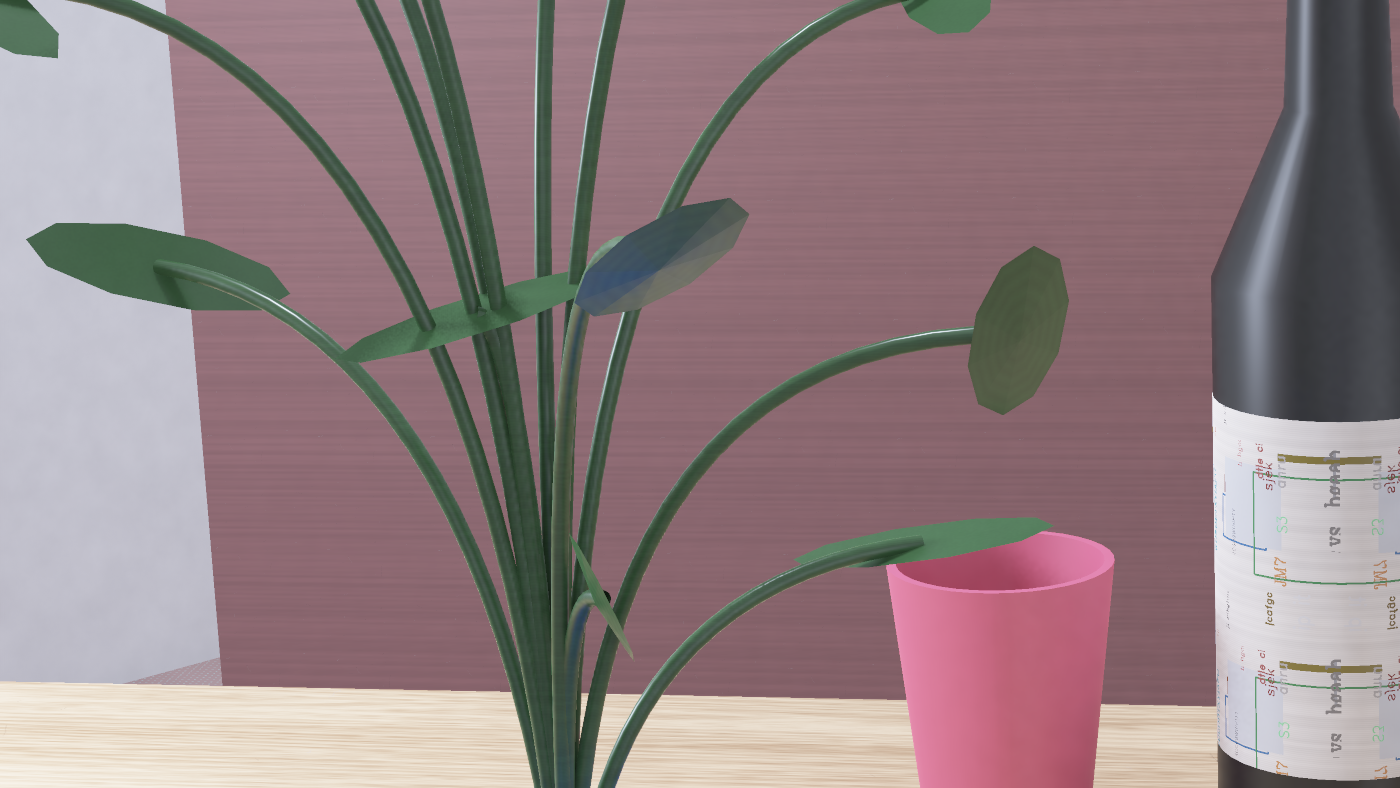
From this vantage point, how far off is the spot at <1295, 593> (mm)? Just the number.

1006

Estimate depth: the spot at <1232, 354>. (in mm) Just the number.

1007

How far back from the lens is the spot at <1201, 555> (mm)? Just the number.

1556

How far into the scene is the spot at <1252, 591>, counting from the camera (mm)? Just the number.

1017

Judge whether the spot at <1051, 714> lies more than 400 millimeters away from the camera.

yes

